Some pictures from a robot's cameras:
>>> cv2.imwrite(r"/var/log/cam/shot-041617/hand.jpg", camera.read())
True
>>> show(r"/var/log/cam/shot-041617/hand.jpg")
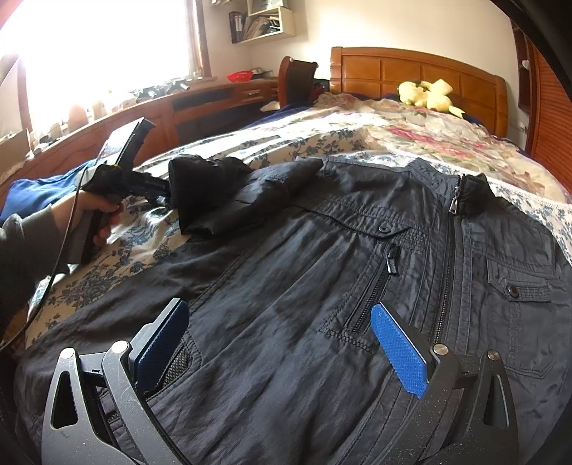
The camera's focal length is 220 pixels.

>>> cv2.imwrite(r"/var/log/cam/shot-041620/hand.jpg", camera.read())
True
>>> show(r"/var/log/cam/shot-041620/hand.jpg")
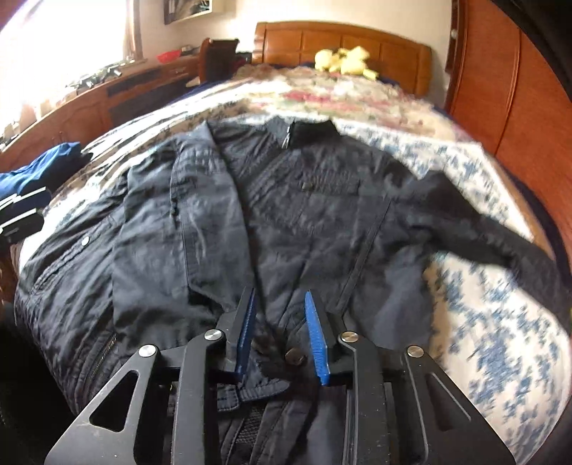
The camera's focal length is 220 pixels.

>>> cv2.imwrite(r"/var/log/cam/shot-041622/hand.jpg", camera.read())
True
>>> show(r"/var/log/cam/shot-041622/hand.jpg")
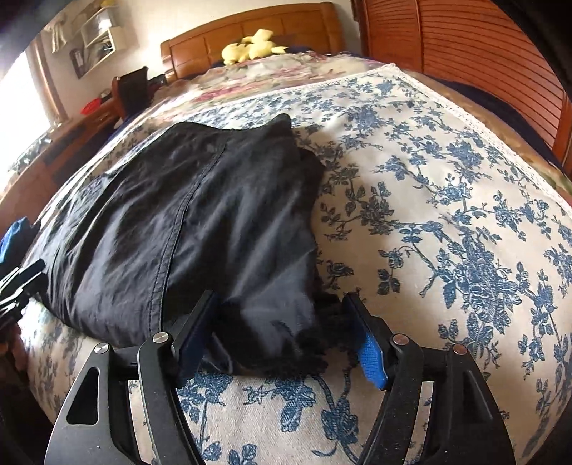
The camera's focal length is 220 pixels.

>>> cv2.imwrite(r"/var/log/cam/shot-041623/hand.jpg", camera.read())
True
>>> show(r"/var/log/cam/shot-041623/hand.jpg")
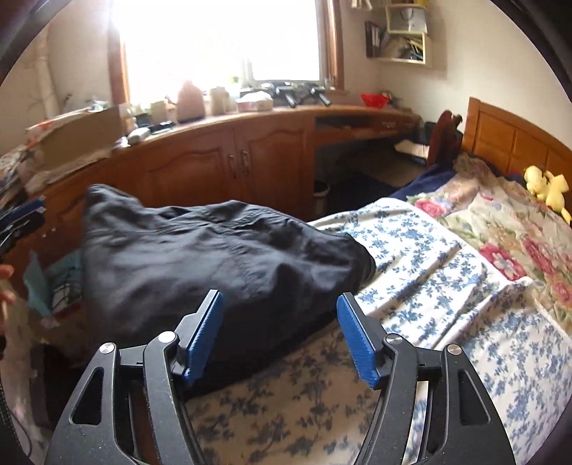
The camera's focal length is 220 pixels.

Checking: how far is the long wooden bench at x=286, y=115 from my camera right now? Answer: 789 millimetres
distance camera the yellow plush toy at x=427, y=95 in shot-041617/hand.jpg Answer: 940 millimetres
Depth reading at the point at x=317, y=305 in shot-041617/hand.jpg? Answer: 154 millimetres
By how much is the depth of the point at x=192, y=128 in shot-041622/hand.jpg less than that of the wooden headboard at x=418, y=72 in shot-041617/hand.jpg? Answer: 696 millimetres
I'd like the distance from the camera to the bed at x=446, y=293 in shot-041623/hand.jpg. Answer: 336 millimetres
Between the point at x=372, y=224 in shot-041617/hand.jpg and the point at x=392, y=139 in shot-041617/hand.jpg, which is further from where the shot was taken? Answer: The point at x=392, y=139 in shot-041617/hand.jpg
